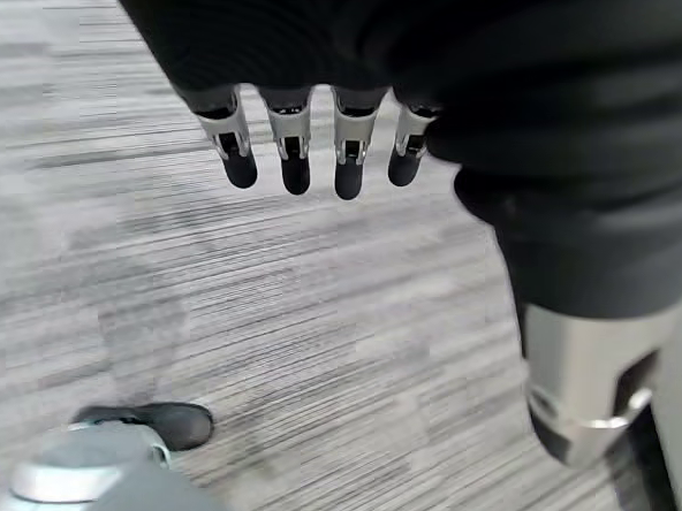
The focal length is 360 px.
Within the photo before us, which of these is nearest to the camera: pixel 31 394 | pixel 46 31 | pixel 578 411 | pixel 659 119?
pixel 659 119

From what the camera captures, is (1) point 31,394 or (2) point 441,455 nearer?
(1) point 31,394

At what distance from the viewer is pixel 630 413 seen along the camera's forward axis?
7.9 cm

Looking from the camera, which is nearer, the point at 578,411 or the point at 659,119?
the point at 659,119

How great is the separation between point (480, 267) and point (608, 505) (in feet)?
1.934

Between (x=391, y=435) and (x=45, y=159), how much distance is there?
715mm

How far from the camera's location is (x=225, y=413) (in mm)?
562

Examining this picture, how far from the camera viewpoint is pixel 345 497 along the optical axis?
592mm

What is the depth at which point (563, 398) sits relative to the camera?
0.264 ft

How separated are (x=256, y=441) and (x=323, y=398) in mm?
124

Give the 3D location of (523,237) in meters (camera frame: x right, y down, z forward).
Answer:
(0.033, -0.003, 0.065)

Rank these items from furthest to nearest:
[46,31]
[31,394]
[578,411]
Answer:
[46,31]
[31,394]
[578,411]

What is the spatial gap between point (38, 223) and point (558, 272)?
67.9cm

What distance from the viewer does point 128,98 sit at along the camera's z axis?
606 mm

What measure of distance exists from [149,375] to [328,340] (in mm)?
283

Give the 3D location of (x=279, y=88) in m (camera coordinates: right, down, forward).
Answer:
(-0.014, -0.038, 0.084)

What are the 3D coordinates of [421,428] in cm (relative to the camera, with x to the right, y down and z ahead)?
(14.7, 31.9, 65.0)

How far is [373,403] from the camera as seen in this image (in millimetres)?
632

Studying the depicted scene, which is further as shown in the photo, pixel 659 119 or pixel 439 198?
pixel 439 198

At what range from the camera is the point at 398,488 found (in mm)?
620

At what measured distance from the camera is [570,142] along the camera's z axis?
0.170 ft

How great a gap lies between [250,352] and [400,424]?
299mm

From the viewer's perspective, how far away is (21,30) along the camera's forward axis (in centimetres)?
57.8
